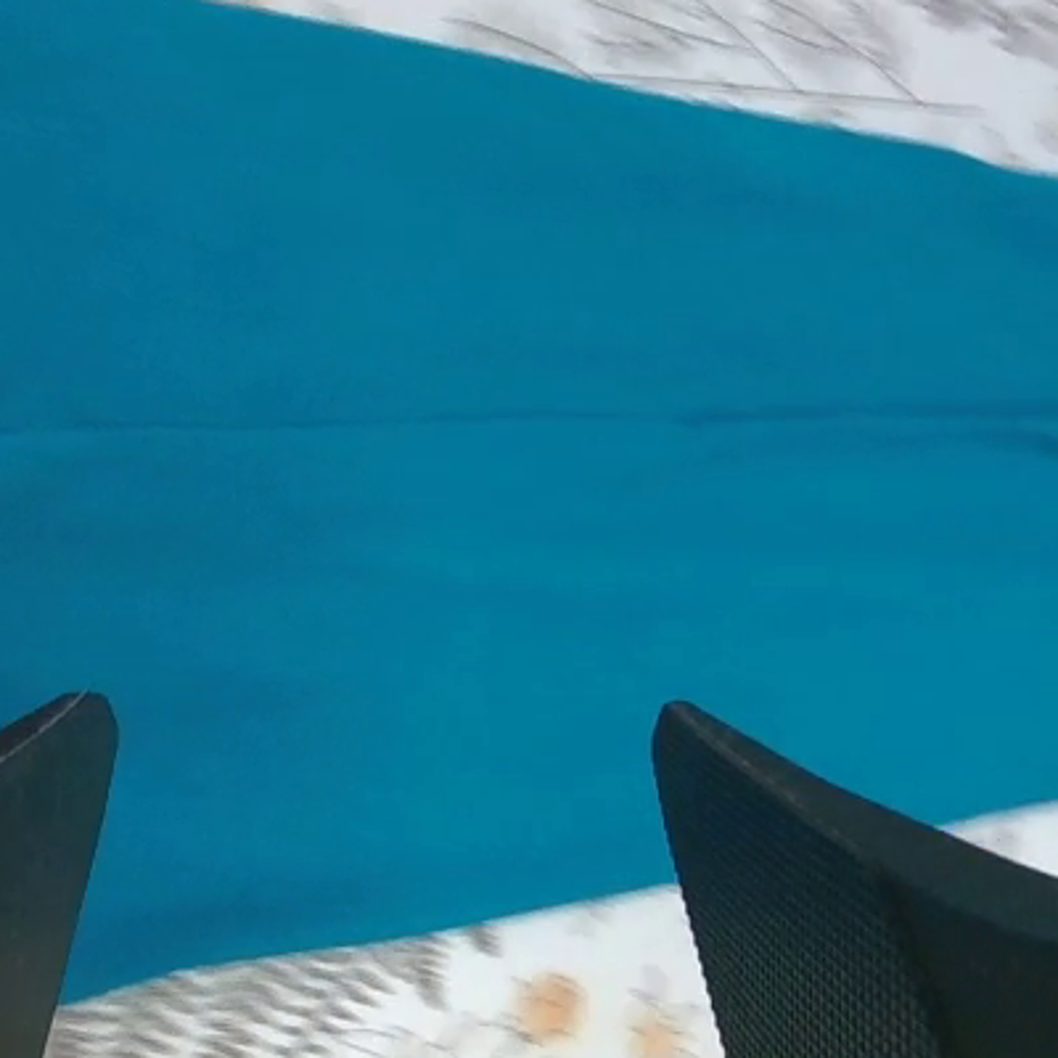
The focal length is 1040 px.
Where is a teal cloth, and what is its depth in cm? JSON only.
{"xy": [395, 413], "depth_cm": 24.0}
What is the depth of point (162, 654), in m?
0.227
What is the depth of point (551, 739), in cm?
26.4
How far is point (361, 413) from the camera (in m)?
0.237
